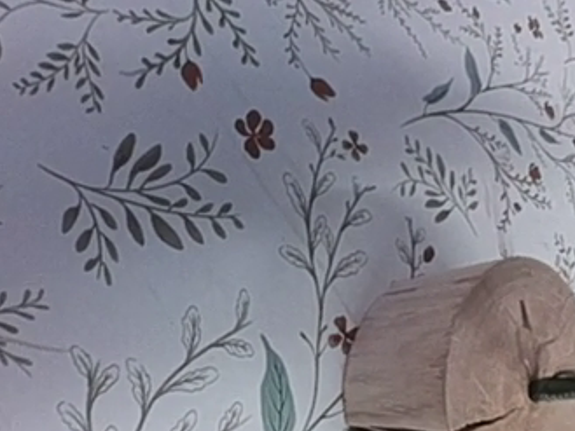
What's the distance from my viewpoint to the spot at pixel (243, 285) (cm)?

About 19.6 cm.

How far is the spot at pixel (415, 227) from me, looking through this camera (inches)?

Around 9.6 in.

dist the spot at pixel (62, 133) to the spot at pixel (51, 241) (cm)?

Best guess: 3.3 cm.

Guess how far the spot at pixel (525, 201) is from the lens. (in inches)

That's 11.6 in.

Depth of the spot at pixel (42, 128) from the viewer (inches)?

6.7 in.

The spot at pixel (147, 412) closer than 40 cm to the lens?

yes

